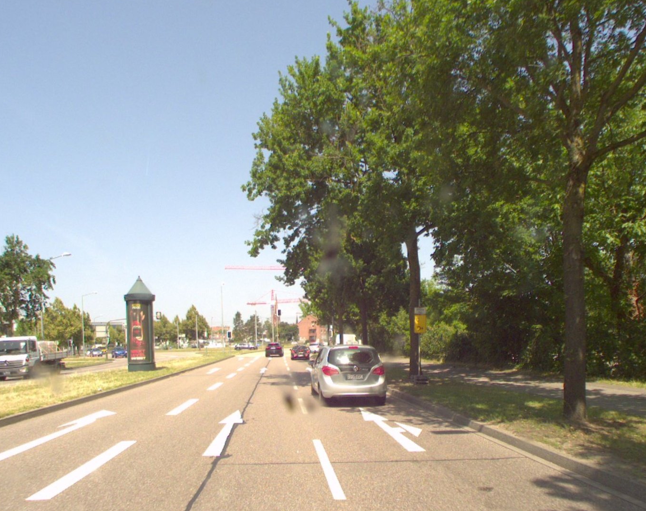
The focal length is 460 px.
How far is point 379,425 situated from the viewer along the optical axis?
28.0ft

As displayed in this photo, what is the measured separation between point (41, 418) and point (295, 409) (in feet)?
18.8

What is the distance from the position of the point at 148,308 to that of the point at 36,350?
28.0ft

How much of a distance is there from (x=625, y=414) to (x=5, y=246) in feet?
132

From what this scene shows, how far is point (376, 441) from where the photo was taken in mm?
6996

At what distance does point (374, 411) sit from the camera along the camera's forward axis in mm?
10427

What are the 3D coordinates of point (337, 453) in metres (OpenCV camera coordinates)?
(0.20, 2.73, 6.15)

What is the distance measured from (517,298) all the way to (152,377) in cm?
1642

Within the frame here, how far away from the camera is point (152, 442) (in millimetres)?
6899

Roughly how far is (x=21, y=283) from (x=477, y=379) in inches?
1307

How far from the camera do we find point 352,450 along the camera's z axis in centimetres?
641

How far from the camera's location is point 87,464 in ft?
18.3

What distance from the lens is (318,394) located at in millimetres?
13431

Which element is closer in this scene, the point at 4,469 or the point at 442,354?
the point at 4,469

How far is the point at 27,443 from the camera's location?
22.4ft

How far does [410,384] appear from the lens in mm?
15480

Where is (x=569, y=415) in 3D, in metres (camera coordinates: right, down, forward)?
(4.15, 2.66, 7.68)

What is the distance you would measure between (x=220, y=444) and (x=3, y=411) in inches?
231

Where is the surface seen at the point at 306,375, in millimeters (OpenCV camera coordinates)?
(-923, 6094, 23365)

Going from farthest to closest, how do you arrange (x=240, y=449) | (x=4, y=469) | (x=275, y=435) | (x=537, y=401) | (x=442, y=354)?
(x=442, y=354) → (x=537, y=401) → (x=275, y=435) → (x=240, y=449) → (x=4, y=469)

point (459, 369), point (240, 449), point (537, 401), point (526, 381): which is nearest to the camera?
point (240, 449)

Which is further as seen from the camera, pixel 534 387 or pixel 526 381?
pixel 526 381

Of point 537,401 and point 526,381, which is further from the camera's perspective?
point 526,381
